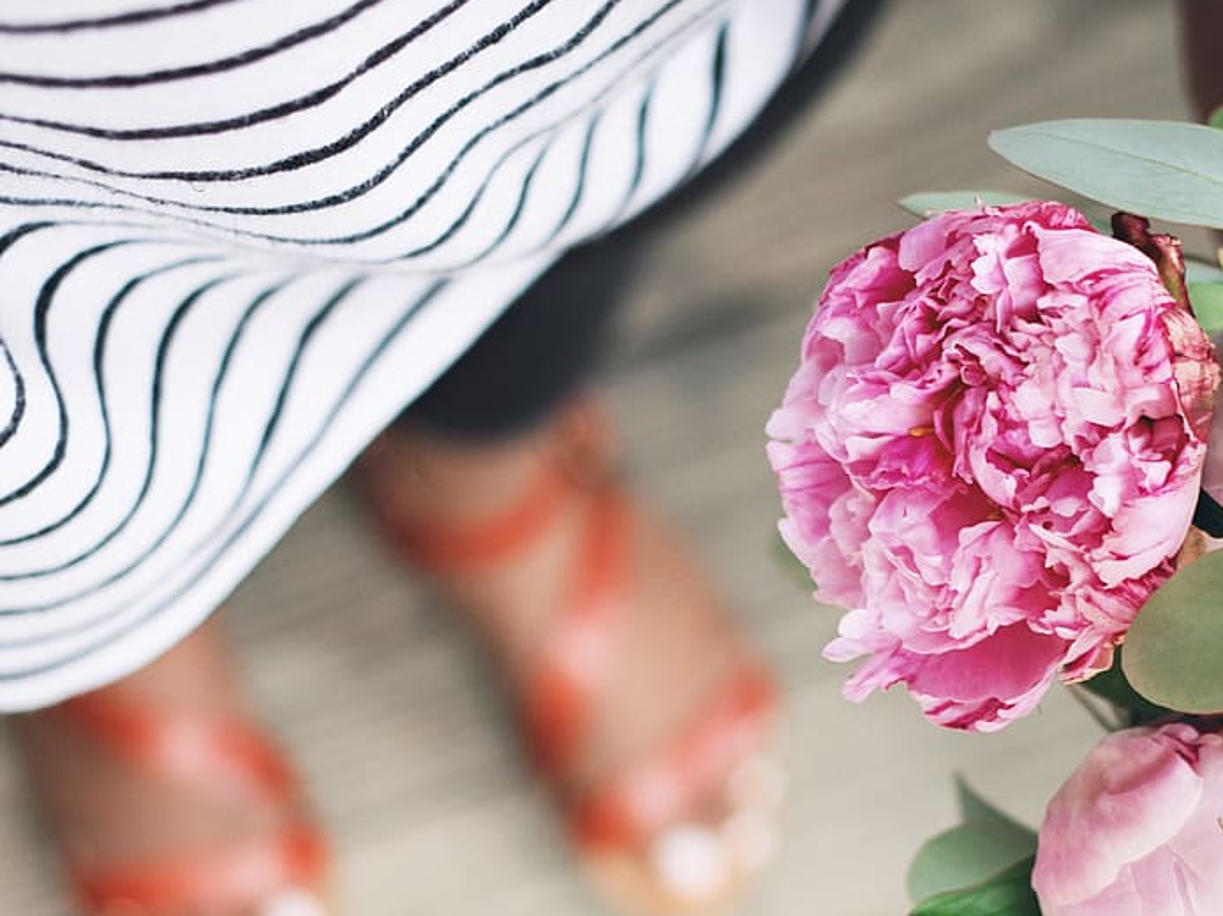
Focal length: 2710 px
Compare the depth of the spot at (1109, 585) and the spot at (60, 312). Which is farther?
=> spot at (60, 312)
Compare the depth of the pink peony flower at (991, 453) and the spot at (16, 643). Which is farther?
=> spot at (16, 643)
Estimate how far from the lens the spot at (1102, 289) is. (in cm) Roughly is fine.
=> 50
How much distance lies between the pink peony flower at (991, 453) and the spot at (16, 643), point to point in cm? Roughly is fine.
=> 32
